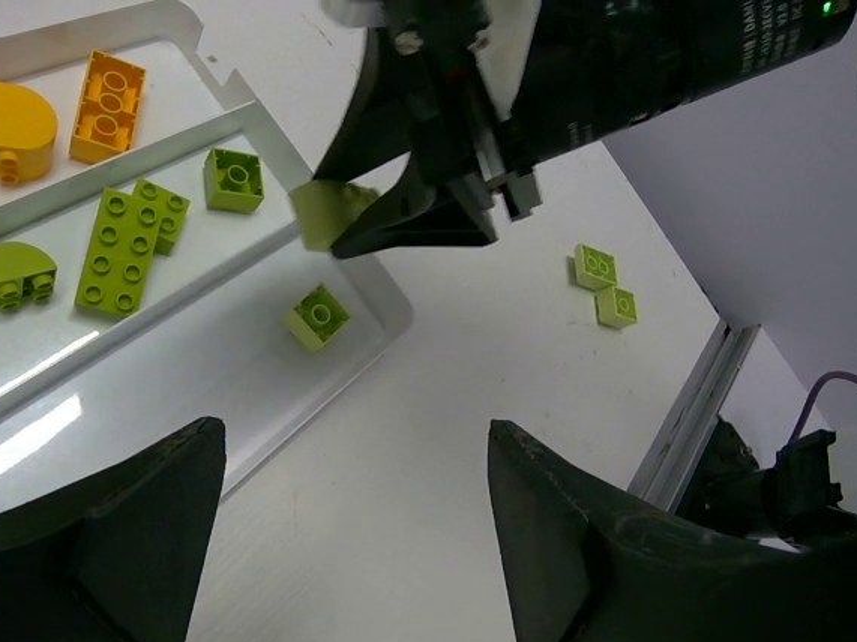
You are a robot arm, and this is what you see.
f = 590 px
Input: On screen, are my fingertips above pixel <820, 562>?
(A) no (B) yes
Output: (B) yes
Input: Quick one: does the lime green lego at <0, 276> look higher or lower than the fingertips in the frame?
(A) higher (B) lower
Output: (A) higher
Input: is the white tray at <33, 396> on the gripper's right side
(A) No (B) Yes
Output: (A) No
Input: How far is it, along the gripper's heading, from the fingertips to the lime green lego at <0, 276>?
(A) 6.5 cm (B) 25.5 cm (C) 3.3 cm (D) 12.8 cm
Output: (D) 12.8 cm
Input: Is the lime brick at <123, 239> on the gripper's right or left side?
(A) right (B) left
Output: (B) left
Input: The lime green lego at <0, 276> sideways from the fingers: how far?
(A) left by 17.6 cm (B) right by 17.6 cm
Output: (A) left by 17.6 cm
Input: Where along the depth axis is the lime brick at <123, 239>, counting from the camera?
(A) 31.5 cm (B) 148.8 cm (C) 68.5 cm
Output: (A) 31.5 cm
